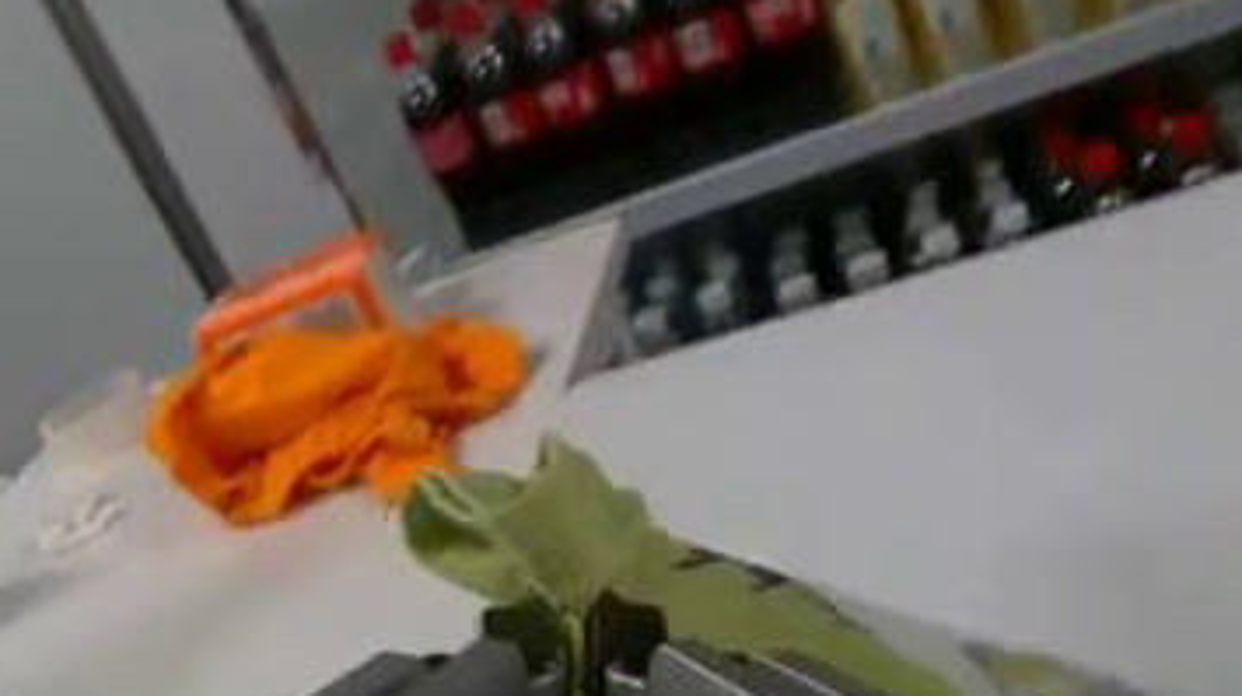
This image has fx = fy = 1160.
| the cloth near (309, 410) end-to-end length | 0.240 m |
